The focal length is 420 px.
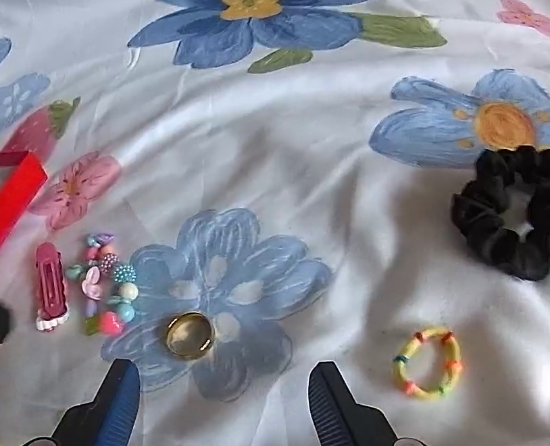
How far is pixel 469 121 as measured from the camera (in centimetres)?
23.9

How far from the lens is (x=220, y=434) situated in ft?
0.458

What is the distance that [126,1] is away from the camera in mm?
461

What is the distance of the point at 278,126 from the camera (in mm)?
265

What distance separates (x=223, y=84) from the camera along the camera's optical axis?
0.315 m

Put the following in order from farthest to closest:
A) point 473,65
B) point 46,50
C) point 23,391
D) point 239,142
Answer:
1. point 46,50
2. point 473,65
3. point 239,142
4. point 23,391

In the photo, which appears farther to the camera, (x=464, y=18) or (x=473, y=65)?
(x=464, y=18)

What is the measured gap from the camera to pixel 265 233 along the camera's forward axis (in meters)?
0.210

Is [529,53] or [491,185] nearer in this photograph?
[491,185]

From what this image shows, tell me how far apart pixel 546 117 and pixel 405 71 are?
0.371 ft

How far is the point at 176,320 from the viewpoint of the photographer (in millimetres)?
185

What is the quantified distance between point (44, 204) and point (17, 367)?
0.146 metres

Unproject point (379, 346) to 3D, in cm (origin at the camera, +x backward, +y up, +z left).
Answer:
(-15.7, -4.8, -4.2)

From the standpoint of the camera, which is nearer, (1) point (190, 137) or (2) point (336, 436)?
(2) point (336, 436)

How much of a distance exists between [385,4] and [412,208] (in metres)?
0.284

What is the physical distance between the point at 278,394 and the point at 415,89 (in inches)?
9.02

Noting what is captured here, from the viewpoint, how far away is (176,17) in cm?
44.4

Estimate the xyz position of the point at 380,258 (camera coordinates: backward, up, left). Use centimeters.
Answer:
(-18.7, -1.6, -4.9)

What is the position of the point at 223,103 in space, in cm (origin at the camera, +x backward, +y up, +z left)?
(-29.7, 8.9, 3.6)

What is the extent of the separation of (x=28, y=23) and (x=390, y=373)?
0.606m

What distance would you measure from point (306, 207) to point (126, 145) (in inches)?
6.13

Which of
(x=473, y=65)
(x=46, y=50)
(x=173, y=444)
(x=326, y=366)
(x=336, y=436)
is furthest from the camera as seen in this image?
(x=46, y=50)

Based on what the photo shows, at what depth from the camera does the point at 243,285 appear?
192 millimetres
